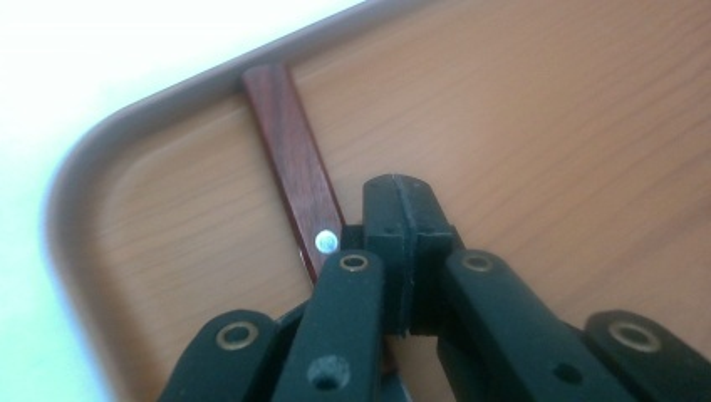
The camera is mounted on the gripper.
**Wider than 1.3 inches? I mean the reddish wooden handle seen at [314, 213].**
No

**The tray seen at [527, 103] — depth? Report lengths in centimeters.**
Approximately 14 centimeters.

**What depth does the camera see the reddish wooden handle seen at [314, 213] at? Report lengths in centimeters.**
10 centimeters, roughly.

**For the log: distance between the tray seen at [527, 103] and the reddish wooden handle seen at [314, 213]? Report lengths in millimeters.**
Somewhere around 100 millimeters.

